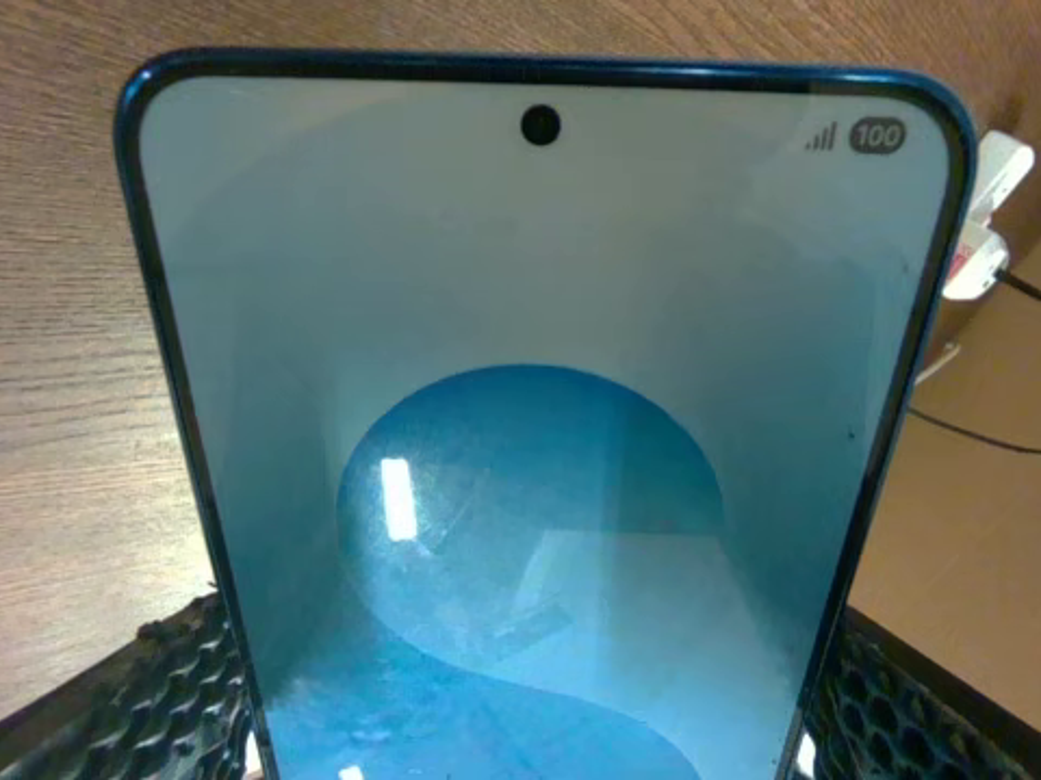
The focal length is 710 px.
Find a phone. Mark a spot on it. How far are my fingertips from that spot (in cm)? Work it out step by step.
Where the fingertips would meet: pixel (538, 640), depth ≈ 9.5 cm
Phone: pixel (545, 282), depth ≈ 6.0 cm
Ahead = object depth − fingertip depth = 6.0 − 9.5 = -3.5 cm
Right of the fingertips ≈ 0.1 cm
Down from the fingertips ≈ -4.3 cm
Total distance = √(ahead² + right² + down²) = √((-3.5)² + 0.1² + (-4.3)²) = 5.5 cm
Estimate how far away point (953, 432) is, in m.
0.814
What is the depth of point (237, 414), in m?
0.066
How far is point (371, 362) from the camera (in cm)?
6.4
